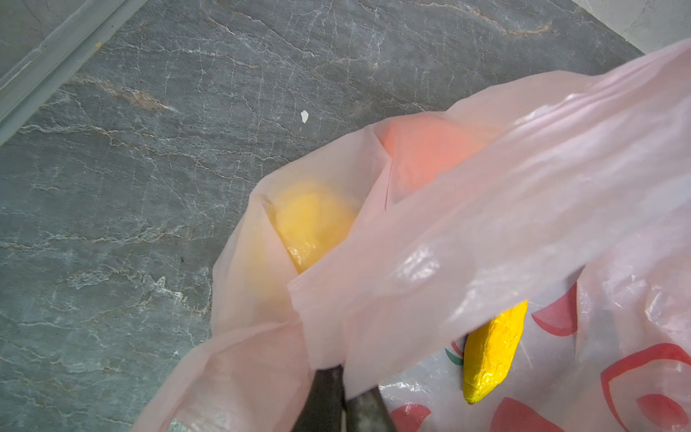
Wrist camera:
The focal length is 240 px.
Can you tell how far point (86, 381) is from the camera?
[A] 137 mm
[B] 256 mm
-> A
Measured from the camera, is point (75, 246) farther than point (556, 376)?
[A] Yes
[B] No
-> B
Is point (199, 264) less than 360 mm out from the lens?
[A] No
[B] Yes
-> B
